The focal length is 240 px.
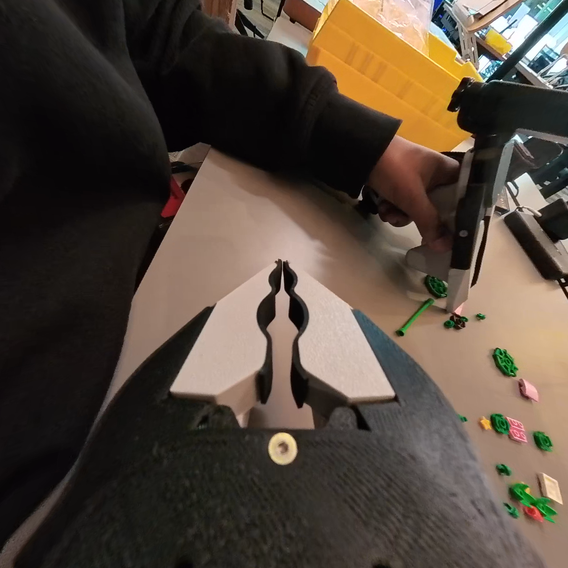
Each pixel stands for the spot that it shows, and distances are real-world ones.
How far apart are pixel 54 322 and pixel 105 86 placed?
115 mm

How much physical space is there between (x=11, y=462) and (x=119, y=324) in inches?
2.46

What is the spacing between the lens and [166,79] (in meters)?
0.20

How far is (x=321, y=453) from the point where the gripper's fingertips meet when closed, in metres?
0.12

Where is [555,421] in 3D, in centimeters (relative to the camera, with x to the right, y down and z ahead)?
(27.6, 14.0, 24.3)

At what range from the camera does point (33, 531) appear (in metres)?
0.10

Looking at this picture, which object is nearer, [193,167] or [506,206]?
[193,167]

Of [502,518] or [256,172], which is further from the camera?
[256,172]

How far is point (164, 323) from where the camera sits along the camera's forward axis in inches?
5.80

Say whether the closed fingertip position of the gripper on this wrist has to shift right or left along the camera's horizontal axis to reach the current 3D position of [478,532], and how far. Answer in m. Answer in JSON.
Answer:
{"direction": "right", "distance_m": 0.032}

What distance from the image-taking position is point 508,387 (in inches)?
9.43

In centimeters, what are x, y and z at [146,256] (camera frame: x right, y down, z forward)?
(-9.6, -1.9, 16.6)

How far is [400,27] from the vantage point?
39.3 cm

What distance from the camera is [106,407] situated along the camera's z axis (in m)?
0.12

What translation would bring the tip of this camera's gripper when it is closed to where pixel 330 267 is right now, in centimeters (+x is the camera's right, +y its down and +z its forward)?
(4.3, -0.1, 7.0)

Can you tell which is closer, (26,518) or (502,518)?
(502,518)

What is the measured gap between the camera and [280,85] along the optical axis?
0.669 feet

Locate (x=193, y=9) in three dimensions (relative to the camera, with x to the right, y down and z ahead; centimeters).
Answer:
(-7.8, -23.7, 20.6)

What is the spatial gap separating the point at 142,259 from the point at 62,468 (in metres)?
0.11

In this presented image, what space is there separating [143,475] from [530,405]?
347 millimetres

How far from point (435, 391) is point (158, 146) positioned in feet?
0.67

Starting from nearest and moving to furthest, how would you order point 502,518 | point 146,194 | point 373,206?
point 502,518
point 146,194
point 373,206

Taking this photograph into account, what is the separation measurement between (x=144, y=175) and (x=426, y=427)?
0.20 metres

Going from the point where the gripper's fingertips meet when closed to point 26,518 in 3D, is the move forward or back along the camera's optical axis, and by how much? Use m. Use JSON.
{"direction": "back", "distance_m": 0.058}

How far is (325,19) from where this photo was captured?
363 mm

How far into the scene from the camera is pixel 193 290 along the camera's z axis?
0.16m

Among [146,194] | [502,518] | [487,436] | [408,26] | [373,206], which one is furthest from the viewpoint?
[408,26]
